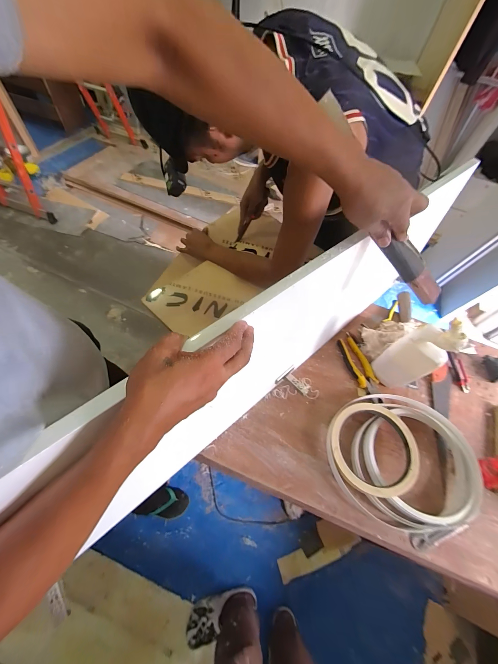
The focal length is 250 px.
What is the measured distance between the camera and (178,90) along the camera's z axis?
0.784 feet

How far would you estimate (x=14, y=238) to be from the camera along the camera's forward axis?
5.984ft

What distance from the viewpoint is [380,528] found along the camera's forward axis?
0.52 m

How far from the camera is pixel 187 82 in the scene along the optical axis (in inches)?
9.15

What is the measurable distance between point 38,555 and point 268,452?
1.381 feet

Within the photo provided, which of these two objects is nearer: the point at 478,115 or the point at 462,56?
the point at 462,56

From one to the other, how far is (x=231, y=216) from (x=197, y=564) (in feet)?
4.56

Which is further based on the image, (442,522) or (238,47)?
(442,522)

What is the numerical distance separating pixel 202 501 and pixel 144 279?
1.36 meters

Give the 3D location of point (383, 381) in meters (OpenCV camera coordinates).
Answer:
(0.353, 0.131, 0.665)

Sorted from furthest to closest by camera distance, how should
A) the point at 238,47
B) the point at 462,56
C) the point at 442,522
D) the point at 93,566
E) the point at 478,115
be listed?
the point at 478,115
the point at 462,56
the point at 93,566
the point at 442,522
the point at 238,47

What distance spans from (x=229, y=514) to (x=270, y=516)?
188 mm

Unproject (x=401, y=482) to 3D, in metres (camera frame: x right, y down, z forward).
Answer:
(0.309, 0.305, 0.514)

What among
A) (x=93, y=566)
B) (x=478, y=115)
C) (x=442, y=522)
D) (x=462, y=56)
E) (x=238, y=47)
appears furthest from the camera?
(x=478, y=115)

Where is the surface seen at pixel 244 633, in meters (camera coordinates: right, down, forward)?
(-0.012, 0.838, 0.702)

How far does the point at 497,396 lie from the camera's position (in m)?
0.70

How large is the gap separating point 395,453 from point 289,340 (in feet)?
1.19

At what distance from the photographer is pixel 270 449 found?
569 mm

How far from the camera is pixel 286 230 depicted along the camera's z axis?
655mm

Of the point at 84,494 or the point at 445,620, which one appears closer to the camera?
the point at 84,494

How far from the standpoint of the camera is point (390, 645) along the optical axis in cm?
98.5

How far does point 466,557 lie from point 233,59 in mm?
876

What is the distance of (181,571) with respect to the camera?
1024 mm
